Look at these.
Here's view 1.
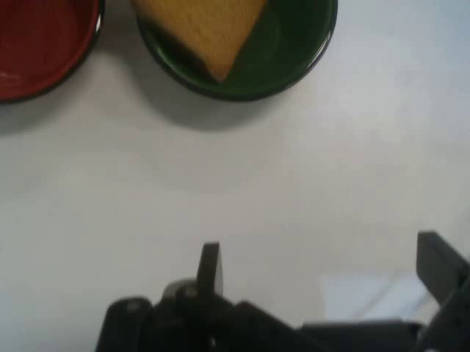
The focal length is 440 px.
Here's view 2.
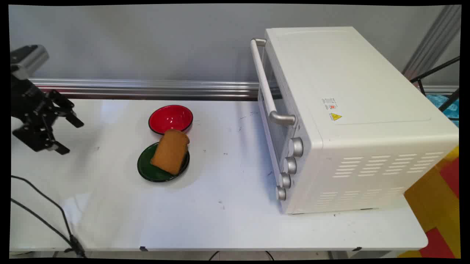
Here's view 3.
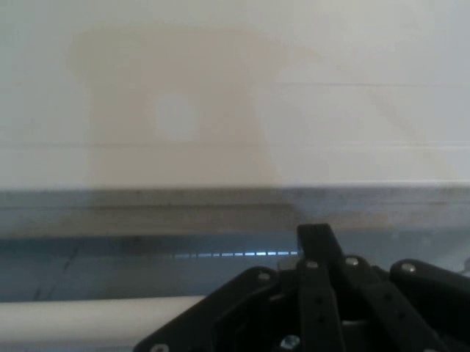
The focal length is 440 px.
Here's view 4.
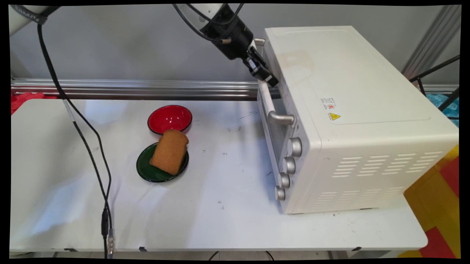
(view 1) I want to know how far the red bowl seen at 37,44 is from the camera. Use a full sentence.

Along the camera's viewing axis, the red bowl seen at 37,44 is 0.346 m out.

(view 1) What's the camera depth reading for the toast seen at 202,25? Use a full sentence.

The toast seen at 202,25 lies at roughly 0.307 m from the camera.

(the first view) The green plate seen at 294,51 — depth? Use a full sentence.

The green plate seen at 294,51 appears at a camera distance of 0.355 m.

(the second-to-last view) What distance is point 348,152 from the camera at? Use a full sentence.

The z-distance from the camera to point 348,152 is 0.189 m.

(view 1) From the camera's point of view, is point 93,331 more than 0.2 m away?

Yes

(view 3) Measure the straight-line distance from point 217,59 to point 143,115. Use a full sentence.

The distance of point 217,59 from point 143,115 is about 0.046 m.

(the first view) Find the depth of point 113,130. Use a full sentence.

The camera's distance to point 113,130 comes out to 0.367 m.

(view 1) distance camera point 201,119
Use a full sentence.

Point 201,119 has a depth from the camera of 0.373 m.

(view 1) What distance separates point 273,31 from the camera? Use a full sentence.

Point 273,31 has a depth from the camera of 0.370 m.

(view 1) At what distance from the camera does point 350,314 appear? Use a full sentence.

Along the camera's viewing axis, point 350,314 is 0.374 m out.

